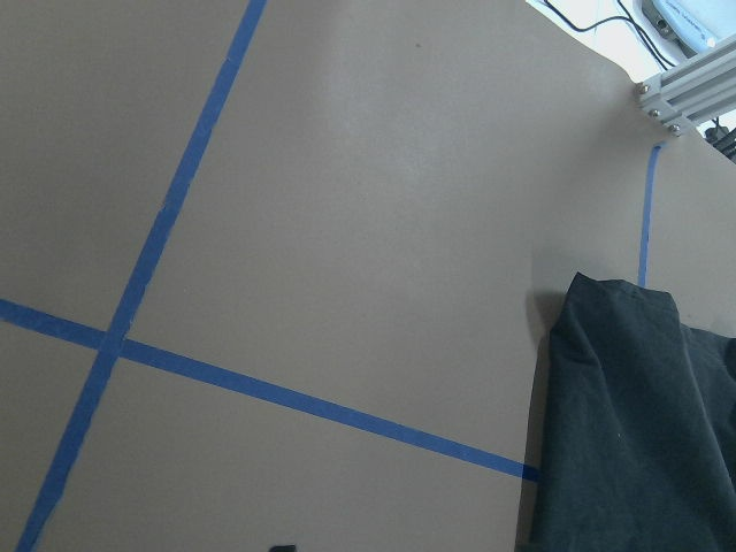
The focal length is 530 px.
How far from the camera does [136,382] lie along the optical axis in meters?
0.278

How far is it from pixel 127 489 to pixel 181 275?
0.113 meters

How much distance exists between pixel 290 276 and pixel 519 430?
8.05 inches

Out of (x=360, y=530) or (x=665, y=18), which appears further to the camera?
(x=665, y=18)

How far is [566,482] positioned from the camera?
0.387m

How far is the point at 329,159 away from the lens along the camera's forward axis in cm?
36.0

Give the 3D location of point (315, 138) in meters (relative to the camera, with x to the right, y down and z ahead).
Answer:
(-0.035, -0.094, 0.357)

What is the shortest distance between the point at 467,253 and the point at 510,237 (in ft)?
0.156

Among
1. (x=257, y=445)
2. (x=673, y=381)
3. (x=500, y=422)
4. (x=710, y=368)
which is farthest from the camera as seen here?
(x=710, y=368)

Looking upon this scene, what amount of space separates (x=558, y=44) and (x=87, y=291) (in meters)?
0.454

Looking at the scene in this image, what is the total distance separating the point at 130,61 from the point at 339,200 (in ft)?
0.485

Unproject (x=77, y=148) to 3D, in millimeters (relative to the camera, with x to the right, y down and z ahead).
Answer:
(-156, -70, 287)

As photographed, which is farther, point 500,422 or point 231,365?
point 500,422

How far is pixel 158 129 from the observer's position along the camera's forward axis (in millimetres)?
309

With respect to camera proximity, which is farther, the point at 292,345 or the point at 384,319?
the point at 384,319

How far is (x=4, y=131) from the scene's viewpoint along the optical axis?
272 millimetres

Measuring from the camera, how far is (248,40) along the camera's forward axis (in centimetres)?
34.8

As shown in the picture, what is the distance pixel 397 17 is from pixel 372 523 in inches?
14.24

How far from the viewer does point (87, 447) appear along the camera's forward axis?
0.263 metres

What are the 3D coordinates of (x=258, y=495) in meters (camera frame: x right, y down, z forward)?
(-0.061, 0.120, 0.297)

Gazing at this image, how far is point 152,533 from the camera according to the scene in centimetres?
26.9

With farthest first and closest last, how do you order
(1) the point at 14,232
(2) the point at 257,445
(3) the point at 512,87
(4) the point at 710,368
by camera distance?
(4) the point at 710,368
(3) the point at 512,87
(2) the point at 257,445
(1) the point at 14,232

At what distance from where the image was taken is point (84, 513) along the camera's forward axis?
0.843ft
